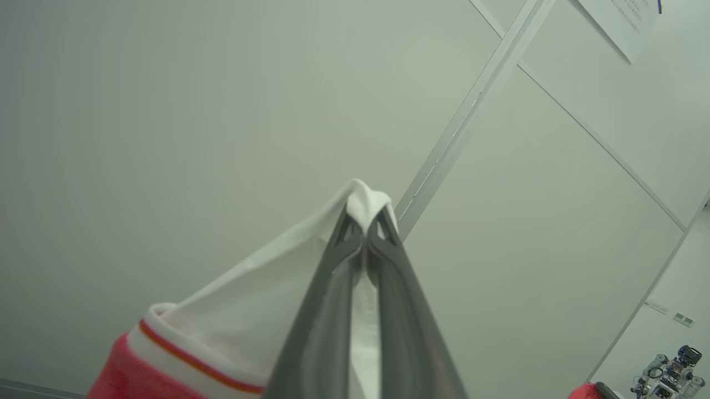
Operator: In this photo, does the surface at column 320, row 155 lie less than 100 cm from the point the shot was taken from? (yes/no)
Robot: Yes
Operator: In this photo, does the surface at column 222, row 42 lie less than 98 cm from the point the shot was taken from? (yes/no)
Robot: Yes
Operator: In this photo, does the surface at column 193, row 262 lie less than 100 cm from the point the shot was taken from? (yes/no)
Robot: Yes
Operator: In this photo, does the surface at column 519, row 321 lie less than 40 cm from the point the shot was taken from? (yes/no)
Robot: No
